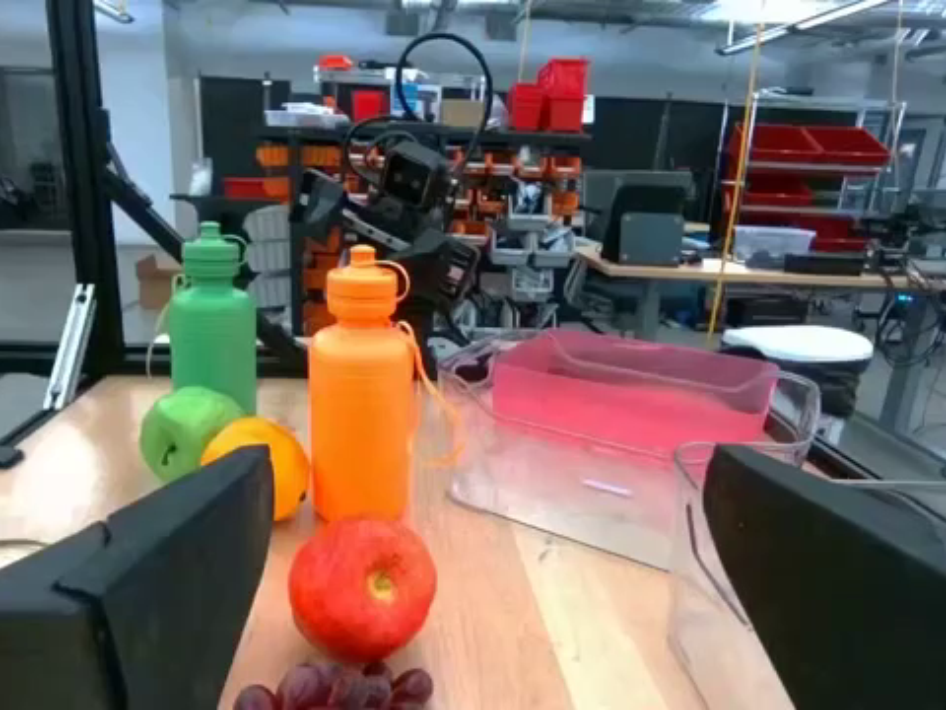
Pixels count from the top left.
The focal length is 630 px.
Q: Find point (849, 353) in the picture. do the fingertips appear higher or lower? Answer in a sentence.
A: The fingertips are lower in the picture.
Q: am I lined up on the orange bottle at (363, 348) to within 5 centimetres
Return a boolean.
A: False
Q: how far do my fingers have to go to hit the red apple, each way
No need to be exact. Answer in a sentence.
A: Along the gripper's own axes, the red apple is offset from the fingertips by 4 centimetres left, 15 centimetres down and 15 centimetres forward.
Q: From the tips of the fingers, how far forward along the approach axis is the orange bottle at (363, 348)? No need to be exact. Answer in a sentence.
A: The gripper's remaining advance to be level with the orange bottle at (363, 348) is 27 centimetres.
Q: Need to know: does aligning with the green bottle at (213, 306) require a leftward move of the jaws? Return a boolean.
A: True
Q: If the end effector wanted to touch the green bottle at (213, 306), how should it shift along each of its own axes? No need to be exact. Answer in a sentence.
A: It's 18 centimetres left, 8 centimetres down and 39 centimetres forward in the gripper's frame.
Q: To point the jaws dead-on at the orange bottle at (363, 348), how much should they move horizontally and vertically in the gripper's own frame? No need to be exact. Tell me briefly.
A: You'd move 5 centimetres left and 8 centimetres down.
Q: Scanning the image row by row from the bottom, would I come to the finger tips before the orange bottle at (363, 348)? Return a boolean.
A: True.
